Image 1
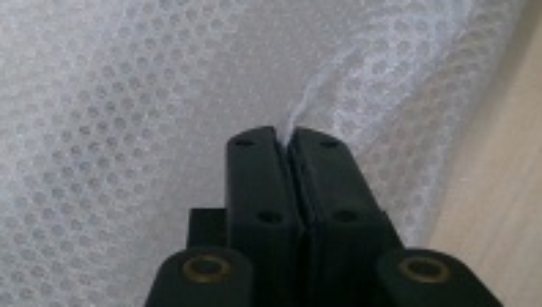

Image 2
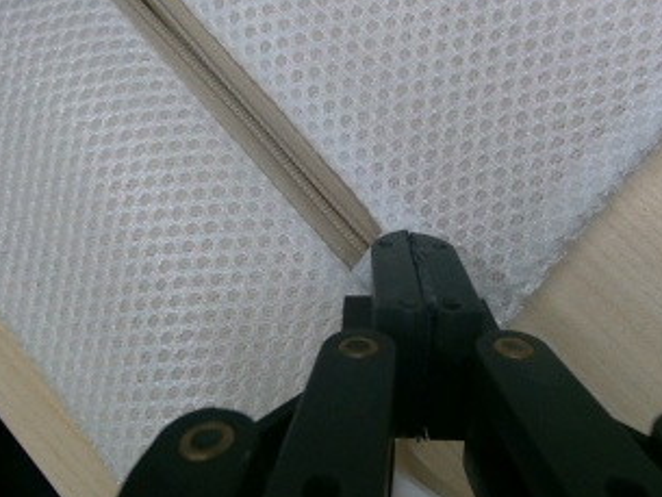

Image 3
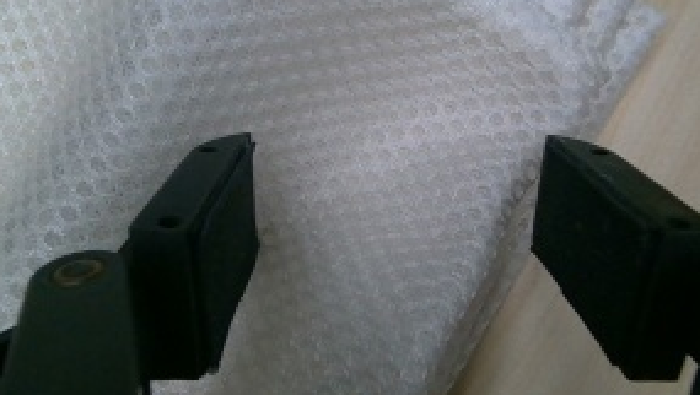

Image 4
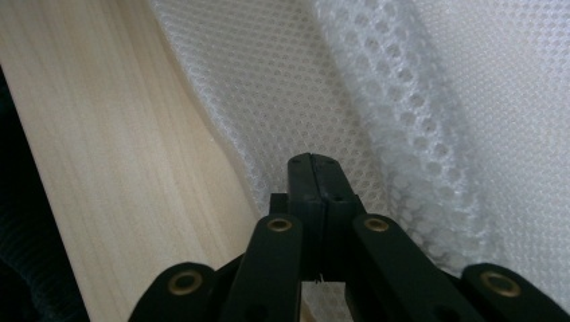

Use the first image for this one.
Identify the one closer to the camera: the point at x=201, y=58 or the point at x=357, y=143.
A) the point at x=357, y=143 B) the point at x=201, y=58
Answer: A) the point at x=357, y=143
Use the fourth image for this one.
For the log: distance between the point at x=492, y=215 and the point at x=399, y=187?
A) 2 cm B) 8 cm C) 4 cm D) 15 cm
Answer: C) 4 cm
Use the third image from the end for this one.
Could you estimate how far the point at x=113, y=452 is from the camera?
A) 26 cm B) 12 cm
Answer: B) 12 cm
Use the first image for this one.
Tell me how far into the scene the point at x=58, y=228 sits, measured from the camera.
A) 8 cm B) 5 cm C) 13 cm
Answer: C) 13 cm
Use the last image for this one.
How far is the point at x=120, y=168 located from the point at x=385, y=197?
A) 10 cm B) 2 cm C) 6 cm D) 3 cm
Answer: A) 10 cm
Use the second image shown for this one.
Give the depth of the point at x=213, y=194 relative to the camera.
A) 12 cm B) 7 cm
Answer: A) 12 cm
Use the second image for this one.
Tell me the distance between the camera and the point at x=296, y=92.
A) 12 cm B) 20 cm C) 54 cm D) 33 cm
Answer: A) 12 cm
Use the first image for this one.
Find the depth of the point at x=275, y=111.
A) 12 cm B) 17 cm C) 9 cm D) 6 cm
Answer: A) 12 cm
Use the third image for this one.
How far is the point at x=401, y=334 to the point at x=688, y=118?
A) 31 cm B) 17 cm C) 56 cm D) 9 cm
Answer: D) 9 cm
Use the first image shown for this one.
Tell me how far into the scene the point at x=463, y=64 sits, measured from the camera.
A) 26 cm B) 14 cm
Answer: B) 14 cm
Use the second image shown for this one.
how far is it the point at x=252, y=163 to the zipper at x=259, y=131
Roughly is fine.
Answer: 1 cm
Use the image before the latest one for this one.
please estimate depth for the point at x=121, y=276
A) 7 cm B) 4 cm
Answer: A) 7 cm
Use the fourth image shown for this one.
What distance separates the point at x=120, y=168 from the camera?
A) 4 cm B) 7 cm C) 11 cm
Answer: C) 11 cm
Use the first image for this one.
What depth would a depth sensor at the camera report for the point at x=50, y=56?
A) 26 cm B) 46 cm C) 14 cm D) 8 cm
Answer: C) 14 cm
